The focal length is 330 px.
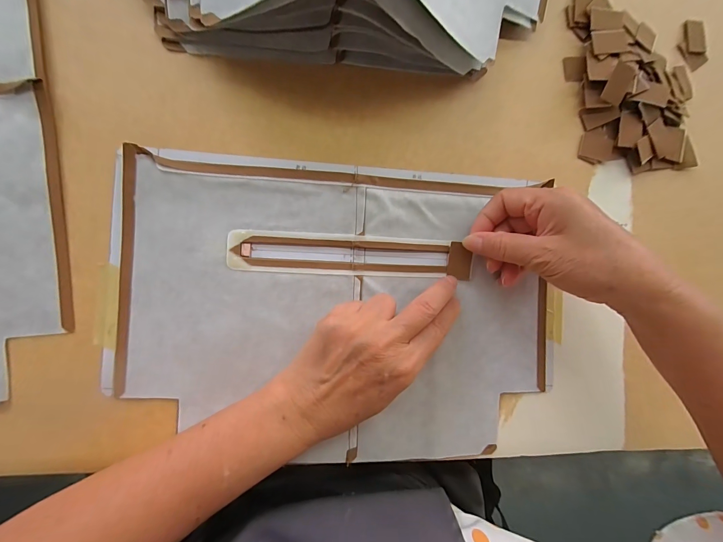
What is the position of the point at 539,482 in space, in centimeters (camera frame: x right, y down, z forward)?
(58.6, 69.9, 108.3)

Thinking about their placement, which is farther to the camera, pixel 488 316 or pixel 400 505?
pixel 488 316

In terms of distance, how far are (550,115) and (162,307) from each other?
37.2 cm

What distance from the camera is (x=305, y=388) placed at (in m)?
0.233

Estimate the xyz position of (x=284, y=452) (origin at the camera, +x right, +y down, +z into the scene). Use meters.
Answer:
(-0.053, 0.125, 0.226)

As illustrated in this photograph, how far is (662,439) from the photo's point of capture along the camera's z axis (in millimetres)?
309

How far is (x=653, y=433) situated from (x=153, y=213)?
0.489m

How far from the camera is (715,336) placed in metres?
0.200

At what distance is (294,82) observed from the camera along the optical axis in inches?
10.63

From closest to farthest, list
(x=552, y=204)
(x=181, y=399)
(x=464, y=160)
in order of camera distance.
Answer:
(x=552, y=204) < (x=181, y=399) < (x=464, y=160)

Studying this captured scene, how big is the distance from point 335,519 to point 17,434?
0.244 meters

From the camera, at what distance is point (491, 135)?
294 mm

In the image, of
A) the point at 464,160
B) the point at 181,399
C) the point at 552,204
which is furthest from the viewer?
the point at 464,160

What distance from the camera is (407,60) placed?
27.6 centimetres

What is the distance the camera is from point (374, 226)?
0.907ft

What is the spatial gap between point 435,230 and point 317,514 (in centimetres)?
23.7

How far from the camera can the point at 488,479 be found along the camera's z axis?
0.455 metres

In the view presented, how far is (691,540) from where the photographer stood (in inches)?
9.77

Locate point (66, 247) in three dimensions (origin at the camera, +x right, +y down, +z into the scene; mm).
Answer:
(-223, -18, 249)

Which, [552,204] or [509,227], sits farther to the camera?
[509,227]

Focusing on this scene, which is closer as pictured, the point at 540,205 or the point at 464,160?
the point at 540,205

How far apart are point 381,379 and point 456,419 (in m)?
0.111

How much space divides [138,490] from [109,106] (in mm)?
271
